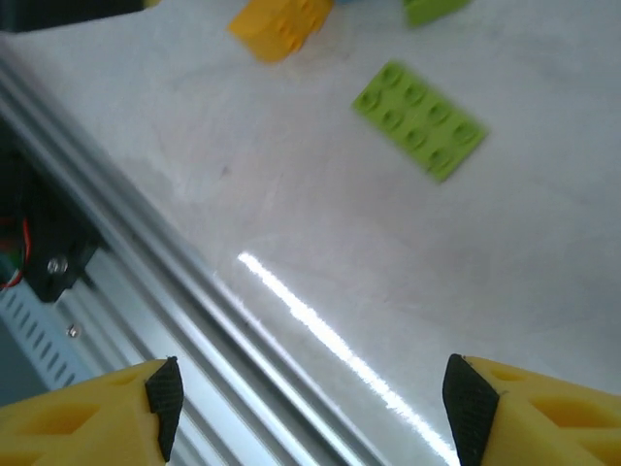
1. If a cloth were dragged sideways across the view toward the left, which would be the final one it met, the green lego at (x=439, y=135) or the metal rail at (x=255, y=412)?
the metal rail
2. If you sort the green lego at (x=439, y=135) and the metal rail at (x=255, y=412) by negative x ascending, which is at index 0, the metal rail at (x=255, y=412) or the green lego at (x=439, y=135)?
the green lego
